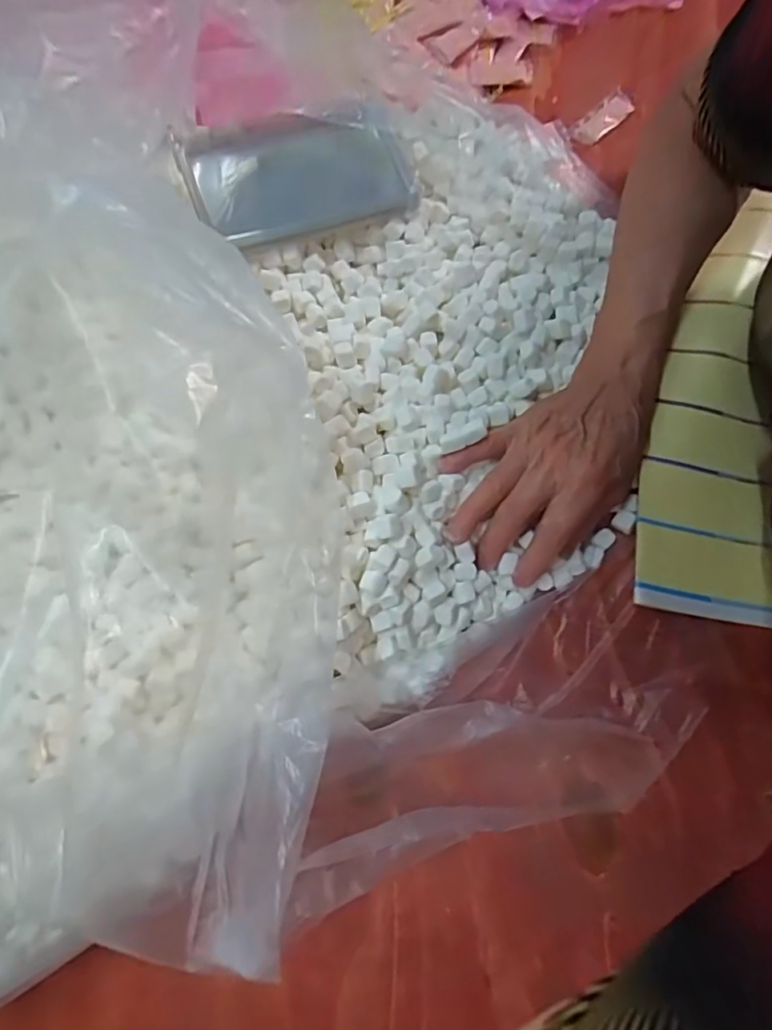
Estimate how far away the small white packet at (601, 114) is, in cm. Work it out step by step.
Opposite edges: (572, 141), (628, 96)
Real span ≈ 5.5 cm
Span in pixels = √((628 - 572)² + (141 - 96)²) = 72 px
Focal length ≈ 580 px
Distance from the camera = focal length × real span / span in pixels = 580 × 5.5 / 72 = 44.3 cm
